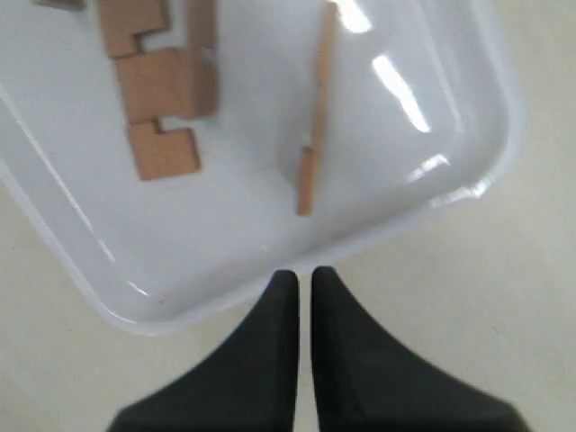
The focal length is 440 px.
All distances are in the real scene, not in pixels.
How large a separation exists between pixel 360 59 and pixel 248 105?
1.82 inches

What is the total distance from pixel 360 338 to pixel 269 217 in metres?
0.11

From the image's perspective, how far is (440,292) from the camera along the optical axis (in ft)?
0.63

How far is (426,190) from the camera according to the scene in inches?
6.90

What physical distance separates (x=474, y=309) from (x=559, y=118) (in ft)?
0.28

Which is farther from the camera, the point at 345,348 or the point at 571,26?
the point at 571,26

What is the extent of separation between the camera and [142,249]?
202 mm

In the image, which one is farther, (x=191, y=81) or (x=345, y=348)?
(x=191, y=81)

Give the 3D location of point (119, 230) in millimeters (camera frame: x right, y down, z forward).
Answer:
(-75, 14, 201)

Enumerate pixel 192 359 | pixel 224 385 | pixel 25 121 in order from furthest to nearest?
pixel 192 359 → pixel 25 121 → pixel 224 385

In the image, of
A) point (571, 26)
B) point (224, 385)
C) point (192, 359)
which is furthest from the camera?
point (192, 359)

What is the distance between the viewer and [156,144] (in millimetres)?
181

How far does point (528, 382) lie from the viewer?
0.665ft

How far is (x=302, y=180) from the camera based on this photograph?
0.18 meters

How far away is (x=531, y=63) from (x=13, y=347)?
26.5cm

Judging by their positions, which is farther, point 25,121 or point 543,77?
point 25,121

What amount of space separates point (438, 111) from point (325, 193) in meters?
0.05

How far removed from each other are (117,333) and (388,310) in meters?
0.13

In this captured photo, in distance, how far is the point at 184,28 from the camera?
16.9cm

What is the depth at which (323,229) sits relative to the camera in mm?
185

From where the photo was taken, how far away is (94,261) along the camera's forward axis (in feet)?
0.67

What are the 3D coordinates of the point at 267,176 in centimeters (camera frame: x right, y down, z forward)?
(-0.8, -0.9, 18.4)

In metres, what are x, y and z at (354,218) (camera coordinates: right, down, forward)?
(0.028, 0.008, 0.182)
